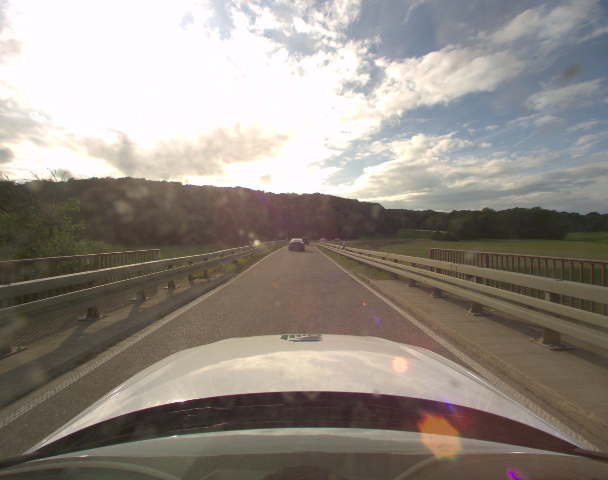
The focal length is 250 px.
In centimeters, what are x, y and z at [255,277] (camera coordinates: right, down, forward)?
(-178, 136, 931)

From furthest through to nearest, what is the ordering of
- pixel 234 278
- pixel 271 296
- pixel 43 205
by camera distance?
1. pixel 43 205
2. pixel 234 278
3. pixel 271 296

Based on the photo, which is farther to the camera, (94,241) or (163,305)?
(94,241)

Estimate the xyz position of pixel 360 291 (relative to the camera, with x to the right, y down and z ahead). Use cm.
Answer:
(153, 139, 683)

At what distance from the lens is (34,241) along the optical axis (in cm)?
1165

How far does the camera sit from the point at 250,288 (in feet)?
23.9

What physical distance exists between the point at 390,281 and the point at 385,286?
87cm

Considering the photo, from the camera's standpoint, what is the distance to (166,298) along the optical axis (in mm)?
5688

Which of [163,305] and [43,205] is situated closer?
[163,305]

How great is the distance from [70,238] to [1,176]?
4096mm

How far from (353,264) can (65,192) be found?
1456 cm

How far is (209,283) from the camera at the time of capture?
7560 millimetres

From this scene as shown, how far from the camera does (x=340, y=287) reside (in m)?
7.48

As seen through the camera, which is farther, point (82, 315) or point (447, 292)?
point (447, 292)

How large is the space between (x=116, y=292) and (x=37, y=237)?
11.7 meters

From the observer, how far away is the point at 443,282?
16.6ft

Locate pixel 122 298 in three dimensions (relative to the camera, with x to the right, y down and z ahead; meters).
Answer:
(-3.98, 1.28, 5.46)

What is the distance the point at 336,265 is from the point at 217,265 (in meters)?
6.05

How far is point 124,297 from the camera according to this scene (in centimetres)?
559

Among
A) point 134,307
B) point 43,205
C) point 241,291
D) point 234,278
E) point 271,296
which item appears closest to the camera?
point 134,307

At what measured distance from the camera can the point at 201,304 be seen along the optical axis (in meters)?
5.53

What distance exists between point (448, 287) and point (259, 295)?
414 centimetres

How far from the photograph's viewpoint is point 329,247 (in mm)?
25866
